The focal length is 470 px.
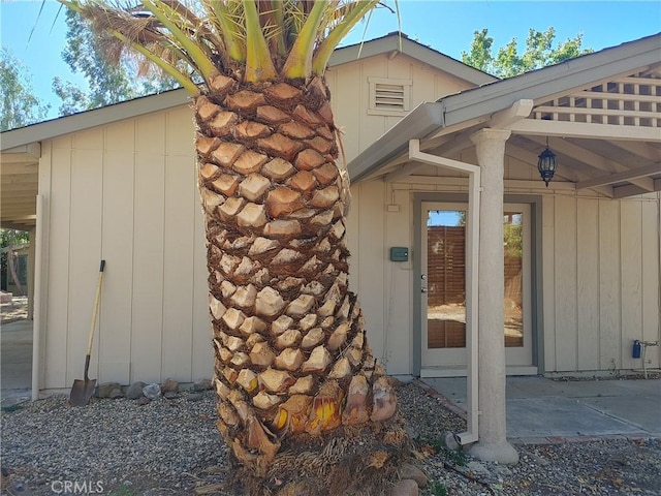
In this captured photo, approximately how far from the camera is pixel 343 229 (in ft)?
9.46

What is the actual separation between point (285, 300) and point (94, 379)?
3.94m

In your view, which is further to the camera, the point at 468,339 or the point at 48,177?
the point at 48,177

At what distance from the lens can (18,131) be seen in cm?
509

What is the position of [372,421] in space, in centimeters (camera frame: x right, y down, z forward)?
(24, 100, 271)

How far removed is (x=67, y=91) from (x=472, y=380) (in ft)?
85.3

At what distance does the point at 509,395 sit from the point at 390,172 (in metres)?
2.97

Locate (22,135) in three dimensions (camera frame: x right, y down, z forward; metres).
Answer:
(-3.35, -1.22, 5.10)

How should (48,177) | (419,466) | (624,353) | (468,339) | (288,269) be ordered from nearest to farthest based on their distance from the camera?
(288,269) < (419,466) < (468,339) < (48,177) < (624,353)

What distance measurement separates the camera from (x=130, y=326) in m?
5.61

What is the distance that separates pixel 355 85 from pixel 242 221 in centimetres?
442

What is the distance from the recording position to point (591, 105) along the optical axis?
151 inches

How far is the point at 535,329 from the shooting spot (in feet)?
21.0

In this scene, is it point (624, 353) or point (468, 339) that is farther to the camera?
point (624, 353)

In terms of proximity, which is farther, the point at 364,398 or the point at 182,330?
the point at 182,330

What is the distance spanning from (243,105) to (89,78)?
23.6 meters

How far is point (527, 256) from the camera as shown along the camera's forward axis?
21.3ft

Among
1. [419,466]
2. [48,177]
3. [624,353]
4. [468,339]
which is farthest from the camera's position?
[624,353]

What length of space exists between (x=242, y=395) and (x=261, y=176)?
4.08ft

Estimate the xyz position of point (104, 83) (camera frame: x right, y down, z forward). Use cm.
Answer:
(-1054, -770, 2191)

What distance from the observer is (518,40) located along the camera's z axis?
75.0 feet

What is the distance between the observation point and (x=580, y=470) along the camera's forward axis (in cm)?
348

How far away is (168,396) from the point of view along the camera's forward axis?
532cm
